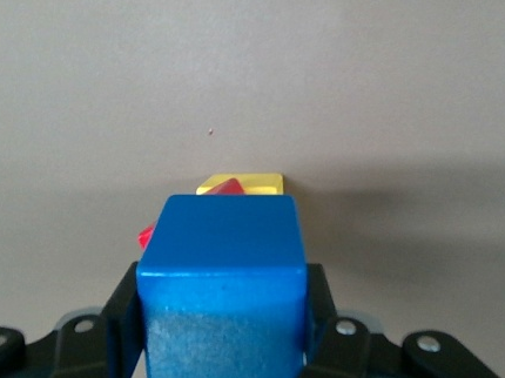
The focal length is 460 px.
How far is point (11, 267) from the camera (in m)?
0.34
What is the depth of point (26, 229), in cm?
34.0
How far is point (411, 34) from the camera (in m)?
0.30
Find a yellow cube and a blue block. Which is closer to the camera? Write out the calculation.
Yellow cube: pixel (264, 183), depth ~ 28.9 cm
Blue block: pixel (222, 294), depth ~ 13.1 cm
Compare the depths: 13.1 < 28.9
Answer: blue block
